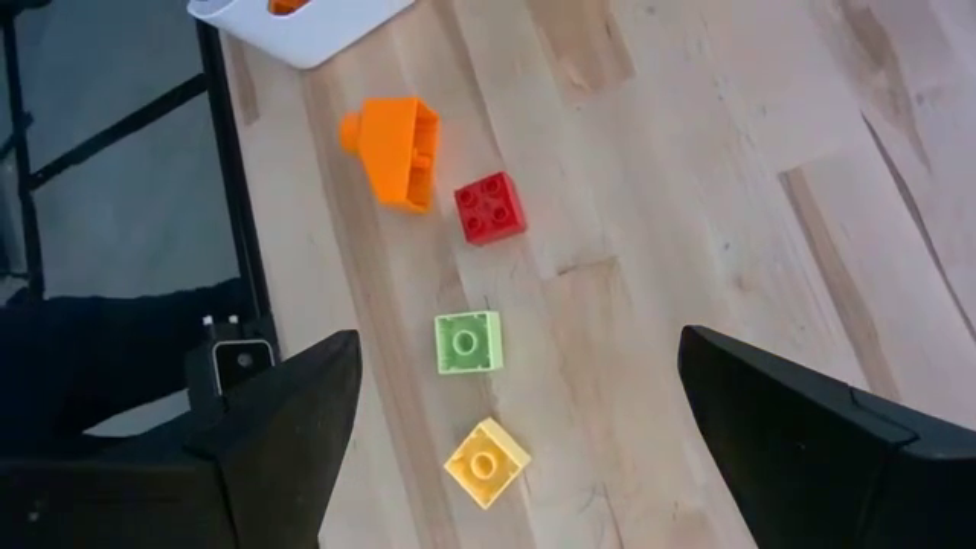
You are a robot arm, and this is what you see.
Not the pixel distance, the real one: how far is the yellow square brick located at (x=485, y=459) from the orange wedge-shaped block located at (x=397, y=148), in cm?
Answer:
17.9 cm
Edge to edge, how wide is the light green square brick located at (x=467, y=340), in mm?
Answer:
36 mm
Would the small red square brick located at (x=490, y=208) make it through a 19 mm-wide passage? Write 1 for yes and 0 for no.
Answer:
0
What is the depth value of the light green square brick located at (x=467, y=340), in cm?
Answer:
27.2 cm
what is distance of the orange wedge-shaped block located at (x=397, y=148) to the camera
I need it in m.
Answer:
0.286 m
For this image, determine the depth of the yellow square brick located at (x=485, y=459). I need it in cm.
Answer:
26.2 cm
